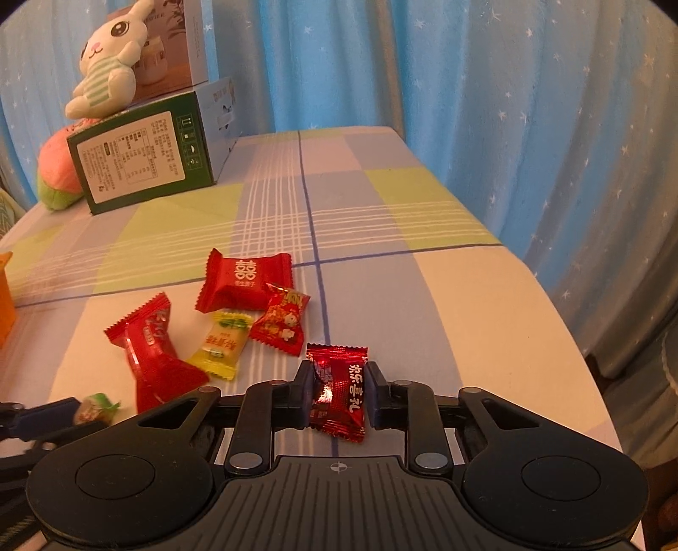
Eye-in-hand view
Q: Estimate the camera's range to point <168, 189>.
A) 70.2 centimetres
B) 138.1 centimetres
C) 35.7 centimetres
D) 271.5 centimetres
A: C) 35.7 centimetres
Q: Checking: how far is point <490, 51> from my camera right now?
A) 68.1 centimetres
B) 109.3 centimetres
C) 42.4 centimetres
D) 175.7 centimetres
A: C) 42.4 centimetres
Q: Estimate how far from the lens point <539, 221> is.
A) 49.0 centimetres
B) 69.7 centimetres
A: B) 69.7 centimetres
Q: how far away is point <282, 116> from the camera in this shot
A) 59.9 centimetres
B) 119.9 centimetres
A: A) 59.9 centimetres
Q: Estimate how far point <292, 174> lies from point <253, 129> in the physical scene.
A) 60.4 centimetres
B) 27.9 centimetres
A: B) 27.9 centimetres
